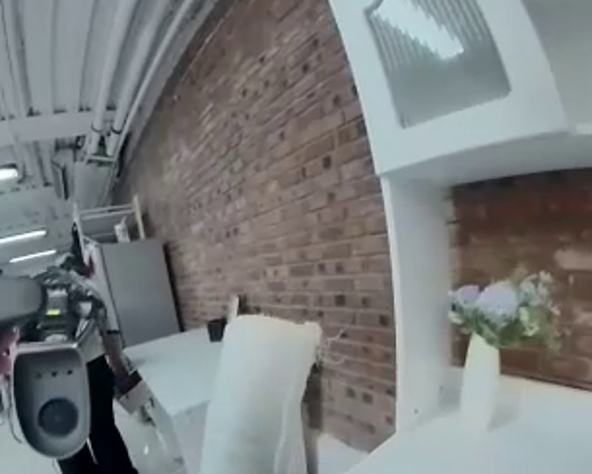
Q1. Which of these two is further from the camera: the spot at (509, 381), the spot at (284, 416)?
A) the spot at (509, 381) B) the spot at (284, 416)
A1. A

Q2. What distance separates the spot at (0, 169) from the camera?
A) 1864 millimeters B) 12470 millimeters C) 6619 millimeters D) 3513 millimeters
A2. A

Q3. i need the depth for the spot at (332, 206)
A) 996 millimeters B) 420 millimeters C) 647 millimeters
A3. A

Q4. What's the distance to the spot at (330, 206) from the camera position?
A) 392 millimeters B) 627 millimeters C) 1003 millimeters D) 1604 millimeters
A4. C

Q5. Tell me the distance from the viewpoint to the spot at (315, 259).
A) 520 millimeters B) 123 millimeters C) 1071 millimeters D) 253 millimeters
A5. C

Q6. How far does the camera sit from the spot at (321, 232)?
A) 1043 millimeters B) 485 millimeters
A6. A

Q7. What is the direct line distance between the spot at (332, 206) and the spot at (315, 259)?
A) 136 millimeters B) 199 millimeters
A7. B

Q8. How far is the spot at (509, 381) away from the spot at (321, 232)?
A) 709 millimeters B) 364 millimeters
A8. A

